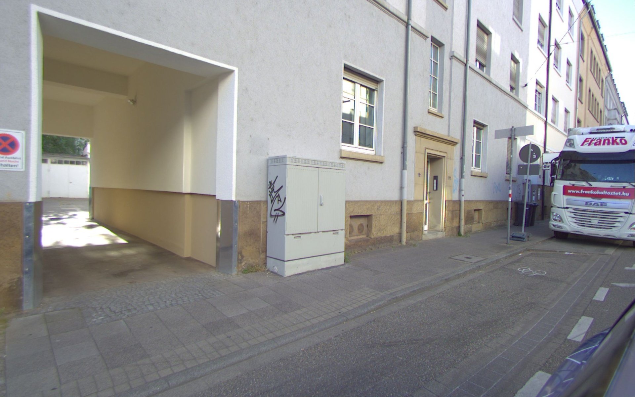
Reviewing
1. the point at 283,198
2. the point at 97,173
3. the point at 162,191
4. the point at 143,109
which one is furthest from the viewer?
the point at 97,173

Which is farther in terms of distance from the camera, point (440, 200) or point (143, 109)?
point (440, 200)

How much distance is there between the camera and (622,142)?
32.2 ft

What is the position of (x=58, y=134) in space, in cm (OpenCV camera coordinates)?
(-933, -214, 1201)

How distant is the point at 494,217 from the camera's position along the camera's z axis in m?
12.9

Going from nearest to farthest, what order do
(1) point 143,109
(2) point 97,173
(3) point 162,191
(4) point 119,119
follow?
(3) point 162,191 < (1) point 143,109 < (4) point 119,119 < (2) point 97,173

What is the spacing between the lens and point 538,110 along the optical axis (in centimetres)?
1664

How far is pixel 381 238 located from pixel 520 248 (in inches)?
148

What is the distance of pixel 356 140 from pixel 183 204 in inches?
152

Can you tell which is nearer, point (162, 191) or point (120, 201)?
point (162, 191)

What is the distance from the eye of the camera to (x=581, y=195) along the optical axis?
1036 cm

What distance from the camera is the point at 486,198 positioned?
1231cm

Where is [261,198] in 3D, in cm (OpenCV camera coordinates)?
(-87, 5, 548)

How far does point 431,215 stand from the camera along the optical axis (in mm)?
10294

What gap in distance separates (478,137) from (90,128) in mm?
14521

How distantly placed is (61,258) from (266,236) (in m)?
3.71

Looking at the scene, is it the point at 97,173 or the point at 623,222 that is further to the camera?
the point at 97,173

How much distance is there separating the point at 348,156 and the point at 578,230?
864 centimetres

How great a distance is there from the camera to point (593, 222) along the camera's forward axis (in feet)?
33.3

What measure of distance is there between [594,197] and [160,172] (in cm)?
1235

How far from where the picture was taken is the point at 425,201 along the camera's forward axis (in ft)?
32.8

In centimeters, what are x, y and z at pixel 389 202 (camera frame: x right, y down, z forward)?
(184, 19, 793)

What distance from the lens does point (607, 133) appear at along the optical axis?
10163 mm
